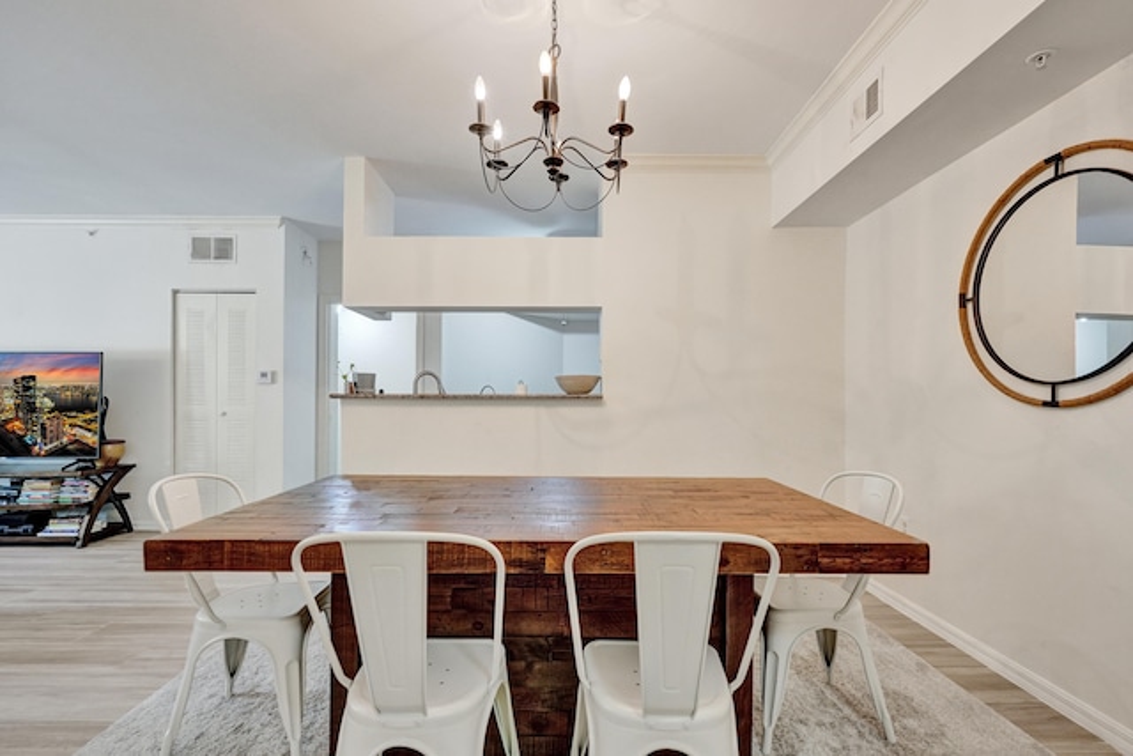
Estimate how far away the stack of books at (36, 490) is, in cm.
401.2
